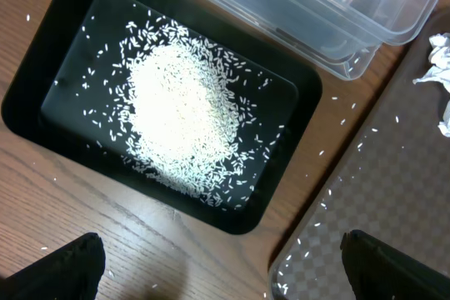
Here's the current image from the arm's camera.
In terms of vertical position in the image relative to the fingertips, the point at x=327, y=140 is further up.
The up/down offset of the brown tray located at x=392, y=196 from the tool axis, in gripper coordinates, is 12 cm down.
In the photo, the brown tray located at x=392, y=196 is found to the right of the gripper.
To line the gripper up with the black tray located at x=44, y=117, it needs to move 19 cm to the left.
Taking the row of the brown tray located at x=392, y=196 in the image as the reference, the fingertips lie below it.
